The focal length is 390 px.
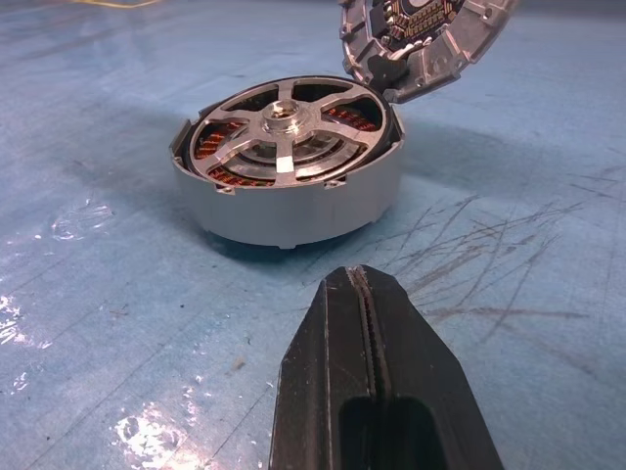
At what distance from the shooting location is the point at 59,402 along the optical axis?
0.366ft

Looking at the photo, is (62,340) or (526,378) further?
(62,340)

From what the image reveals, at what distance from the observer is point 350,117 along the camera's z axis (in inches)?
6.14

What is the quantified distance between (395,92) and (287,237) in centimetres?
8.7

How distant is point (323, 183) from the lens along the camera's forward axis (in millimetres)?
128

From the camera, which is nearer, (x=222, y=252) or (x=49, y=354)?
(x=49, y=354)

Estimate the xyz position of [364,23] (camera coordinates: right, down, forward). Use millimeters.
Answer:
(28, -104, 189)

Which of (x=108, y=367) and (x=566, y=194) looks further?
(x=566, y=194)

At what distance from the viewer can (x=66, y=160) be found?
230 mm

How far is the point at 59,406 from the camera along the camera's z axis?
0.111m

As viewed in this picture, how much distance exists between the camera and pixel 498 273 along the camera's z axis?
13.7 centimetres

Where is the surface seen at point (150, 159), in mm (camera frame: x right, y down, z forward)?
(-91, -44, 222)

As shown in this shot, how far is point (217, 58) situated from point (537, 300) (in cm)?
35.2

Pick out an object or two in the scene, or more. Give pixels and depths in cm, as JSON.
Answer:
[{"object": "motor housing", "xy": [293, 202], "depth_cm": 13.0}]

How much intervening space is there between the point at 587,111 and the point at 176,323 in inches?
10.12

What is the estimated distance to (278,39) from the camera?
0.413m

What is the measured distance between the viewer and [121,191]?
0.647ft

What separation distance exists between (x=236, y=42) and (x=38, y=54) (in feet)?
0.753
